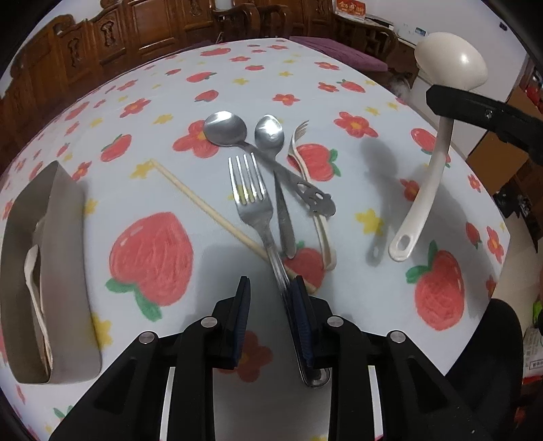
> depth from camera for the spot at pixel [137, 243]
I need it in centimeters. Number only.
14.3
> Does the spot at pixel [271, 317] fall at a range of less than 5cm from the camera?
No
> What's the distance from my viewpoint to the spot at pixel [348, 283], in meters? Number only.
0.138
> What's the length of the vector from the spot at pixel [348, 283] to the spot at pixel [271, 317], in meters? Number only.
0.058
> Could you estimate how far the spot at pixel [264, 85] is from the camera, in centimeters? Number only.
25.8
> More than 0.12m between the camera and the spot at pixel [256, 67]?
Yes
